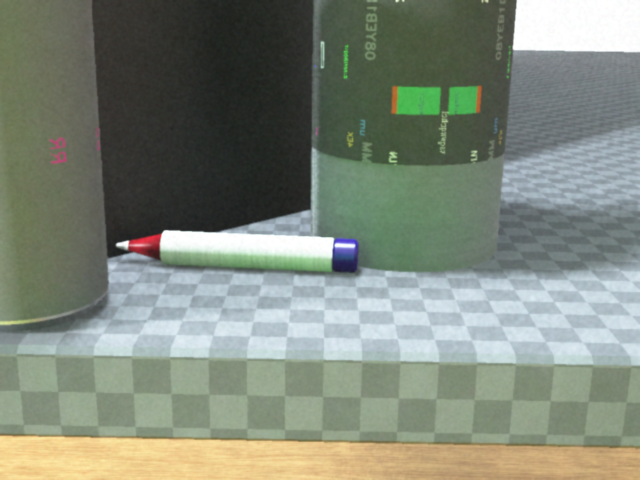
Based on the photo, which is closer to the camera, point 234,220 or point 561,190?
point 234,220

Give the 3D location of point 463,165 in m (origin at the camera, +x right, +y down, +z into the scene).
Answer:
(0.051, -0.027, 0.300)

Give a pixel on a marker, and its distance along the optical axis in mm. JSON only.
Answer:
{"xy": [249, 251], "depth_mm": 302}

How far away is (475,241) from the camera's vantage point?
0.31m

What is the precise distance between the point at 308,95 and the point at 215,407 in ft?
0.57

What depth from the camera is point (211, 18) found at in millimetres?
327

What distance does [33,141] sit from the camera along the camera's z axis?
9.21 inches

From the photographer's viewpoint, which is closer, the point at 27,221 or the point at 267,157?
the point at 27,221

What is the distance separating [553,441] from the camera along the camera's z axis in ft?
0.81

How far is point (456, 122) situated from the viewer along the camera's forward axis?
29.4 cm

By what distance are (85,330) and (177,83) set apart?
0.370 feet

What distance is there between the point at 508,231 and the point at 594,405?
0.420 feet

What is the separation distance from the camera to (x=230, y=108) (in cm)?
34.3

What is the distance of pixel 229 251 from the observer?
30.3cm

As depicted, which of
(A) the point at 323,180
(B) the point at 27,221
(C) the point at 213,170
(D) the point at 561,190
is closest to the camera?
(B) the point at 27,221

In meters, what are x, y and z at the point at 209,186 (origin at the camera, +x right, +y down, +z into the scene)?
(-0.045, -0.022, 0.344)

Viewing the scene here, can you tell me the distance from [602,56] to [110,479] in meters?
1.03

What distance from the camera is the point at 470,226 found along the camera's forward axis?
0.31m
